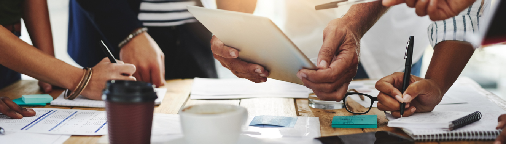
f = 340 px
Q1. Tell me the actual length of the pen in hand near [407, 70]. Give it in centimetres.
A1. 13.7cm

Q2. Compute the depth of the pen in hand near [407, 70] in camera coordinates. Give it in centimetres.
A2. 56.8cm

Q3. What size is the green sticky note near [355, 121] along its longest edge? Give it in centimetres.
A3. 7.3cm

Q4. Please work out how wide the pen in hand near [407, 70] is. Give it in centimetres.
A4. 1.0cm

